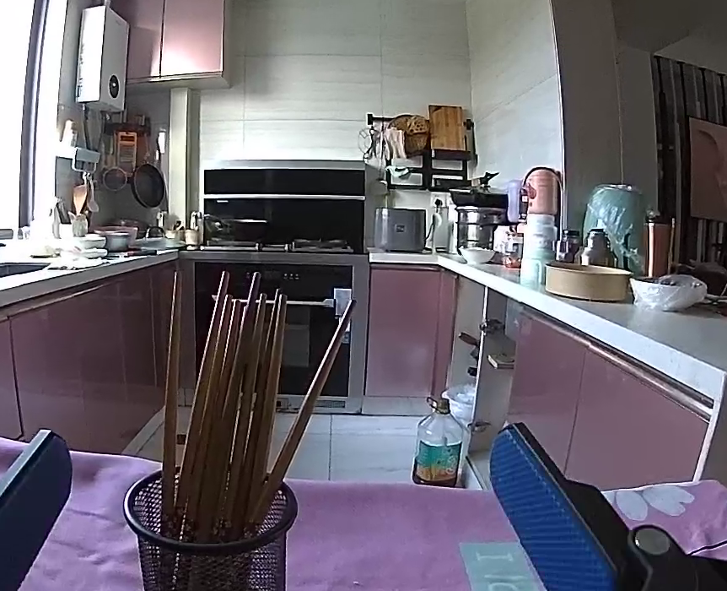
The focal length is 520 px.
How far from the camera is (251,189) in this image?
2.672 metres

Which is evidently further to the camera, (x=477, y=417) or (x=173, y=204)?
(x=173, y=204)

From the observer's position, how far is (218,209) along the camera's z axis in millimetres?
2670

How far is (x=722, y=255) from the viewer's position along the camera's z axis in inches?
114.51

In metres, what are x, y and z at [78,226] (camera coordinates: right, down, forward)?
(-1.242, -0.305, 2.011)

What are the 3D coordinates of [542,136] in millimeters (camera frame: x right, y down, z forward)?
(705, -597, 1845)

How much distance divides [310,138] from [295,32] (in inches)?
25.12

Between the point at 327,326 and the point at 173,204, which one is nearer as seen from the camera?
the point at 327,326

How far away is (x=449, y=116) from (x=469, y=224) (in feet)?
3.140

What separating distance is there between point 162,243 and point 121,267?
0.738m

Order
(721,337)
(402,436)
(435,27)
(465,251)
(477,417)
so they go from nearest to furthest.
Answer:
(721,337) < (477,417) < (465,251) < (402,436) < (435,27)

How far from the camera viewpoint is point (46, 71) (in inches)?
75.47

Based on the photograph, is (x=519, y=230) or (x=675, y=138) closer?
(x=519, y=230)

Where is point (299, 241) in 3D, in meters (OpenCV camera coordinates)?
(-0.305, -0.262, 2.479)

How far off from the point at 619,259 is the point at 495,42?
1.390 metres

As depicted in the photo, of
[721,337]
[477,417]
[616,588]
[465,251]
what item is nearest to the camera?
[616,588]

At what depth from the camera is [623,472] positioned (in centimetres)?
74.7

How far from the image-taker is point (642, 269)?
1.429 meters

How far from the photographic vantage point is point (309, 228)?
2690 millimetres

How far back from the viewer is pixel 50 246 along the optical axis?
175.6cm

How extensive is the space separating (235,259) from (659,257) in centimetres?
177.4

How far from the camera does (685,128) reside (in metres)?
2.879

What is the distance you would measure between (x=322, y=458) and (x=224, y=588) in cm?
185.2
